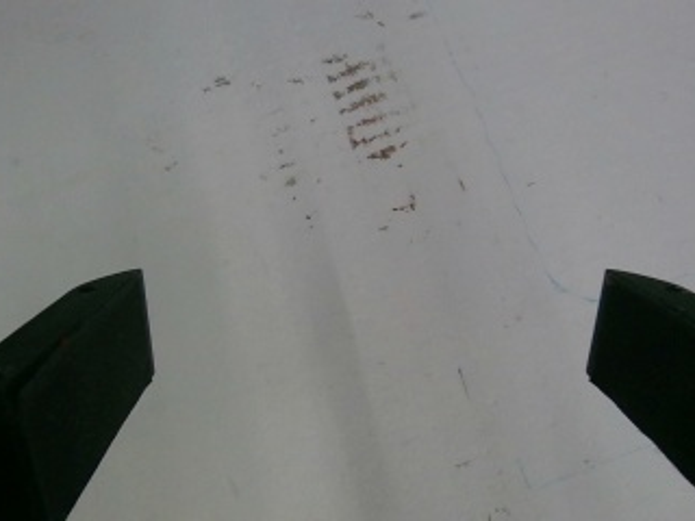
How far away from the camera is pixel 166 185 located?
0.258 meters

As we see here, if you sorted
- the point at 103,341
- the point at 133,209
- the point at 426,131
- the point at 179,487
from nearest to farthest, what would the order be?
the point at 103,341, the point at 179,487, the point at 133,209, the point at 426,131

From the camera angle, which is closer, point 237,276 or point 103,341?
point 103,341

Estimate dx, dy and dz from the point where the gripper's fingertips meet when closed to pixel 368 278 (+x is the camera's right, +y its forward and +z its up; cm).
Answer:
(0.7, 14.0, -0.3)

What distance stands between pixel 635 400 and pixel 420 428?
161 millimetres

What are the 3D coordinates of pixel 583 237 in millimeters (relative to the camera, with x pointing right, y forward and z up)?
(130, 266, 13)

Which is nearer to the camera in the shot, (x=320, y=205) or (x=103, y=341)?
(x=103, y=341)

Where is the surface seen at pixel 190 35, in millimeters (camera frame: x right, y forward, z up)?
(-95, 279, 135)

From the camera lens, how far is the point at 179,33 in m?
0.279

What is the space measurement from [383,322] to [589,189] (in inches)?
5.55

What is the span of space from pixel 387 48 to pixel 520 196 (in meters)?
0.118

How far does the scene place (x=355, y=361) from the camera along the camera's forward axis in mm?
243

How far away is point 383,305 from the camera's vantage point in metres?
0.250

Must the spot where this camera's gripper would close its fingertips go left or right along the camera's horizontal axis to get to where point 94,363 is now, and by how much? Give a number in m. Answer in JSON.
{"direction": "left", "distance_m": 0.044}

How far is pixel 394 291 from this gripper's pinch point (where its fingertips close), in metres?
0.141

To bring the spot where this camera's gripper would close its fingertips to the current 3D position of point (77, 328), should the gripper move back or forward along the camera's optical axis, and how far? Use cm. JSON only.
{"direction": "back", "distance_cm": 4.3}

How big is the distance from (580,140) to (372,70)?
12.8 centimetres

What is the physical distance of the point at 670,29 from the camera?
30.0 cm

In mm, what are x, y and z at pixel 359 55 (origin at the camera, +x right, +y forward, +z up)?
(7, 283, 123)

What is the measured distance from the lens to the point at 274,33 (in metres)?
0.283

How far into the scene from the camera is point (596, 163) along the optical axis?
0.907ft

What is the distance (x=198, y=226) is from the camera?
0.254 meters

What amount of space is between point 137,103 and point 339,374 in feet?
0.629

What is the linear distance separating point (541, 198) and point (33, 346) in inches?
10.25

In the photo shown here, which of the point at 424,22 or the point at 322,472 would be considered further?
the point at 424,22

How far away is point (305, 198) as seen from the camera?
26.1 cm

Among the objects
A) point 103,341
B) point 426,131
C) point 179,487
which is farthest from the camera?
point 426,131
